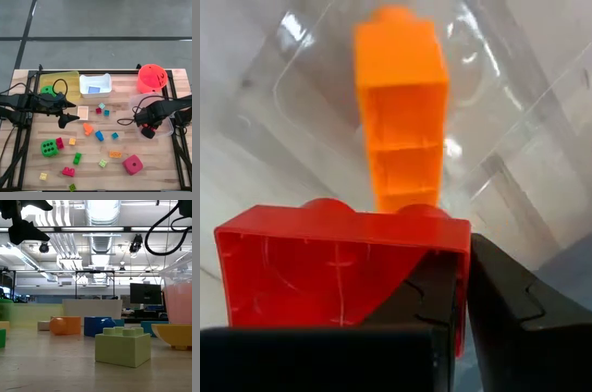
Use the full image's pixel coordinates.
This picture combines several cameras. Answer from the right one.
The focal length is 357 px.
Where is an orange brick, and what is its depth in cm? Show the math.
Pixel: (402, 114)
Endpoints: (360, 113), (447, 102)
Apparent size = sqrt((447 - 360)^2 + (113 - 102)^2) = 88 px
Actual size ≈ 3.0 cm
Depth = focal length * actual size / apparent size = 357 * 3.0 / 88 = 12.2 cm
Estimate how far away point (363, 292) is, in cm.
10.3
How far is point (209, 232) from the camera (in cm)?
20.2
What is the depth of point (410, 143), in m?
0.129
